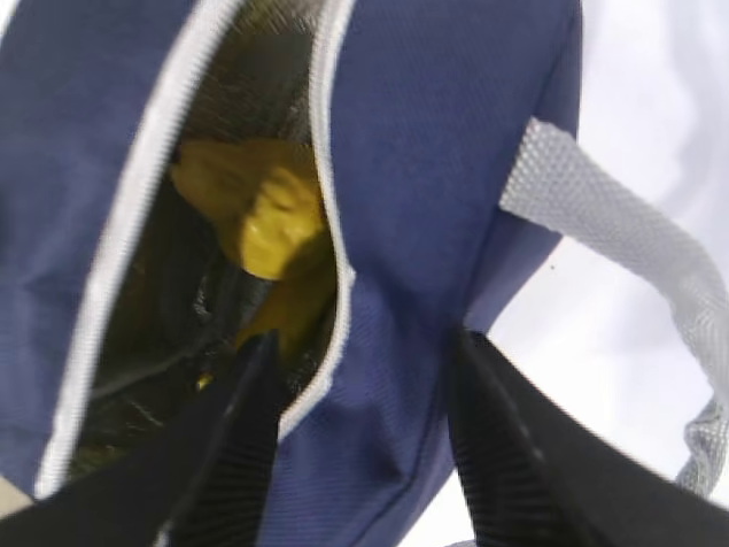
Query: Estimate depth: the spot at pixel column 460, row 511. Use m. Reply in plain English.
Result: In this image, the depth of the spot at pixel column 460, row 511 is roughly 0.340m.
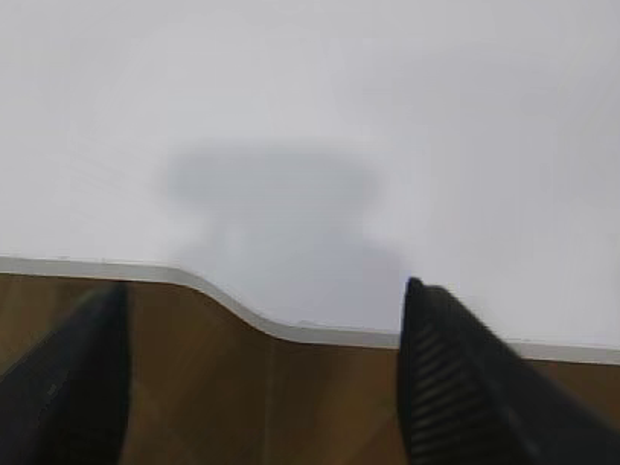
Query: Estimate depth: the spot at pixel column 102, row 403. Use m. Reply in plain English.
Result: In this image, the depth of the spot at pixel column 102, row 403 is roughly 0.103m.
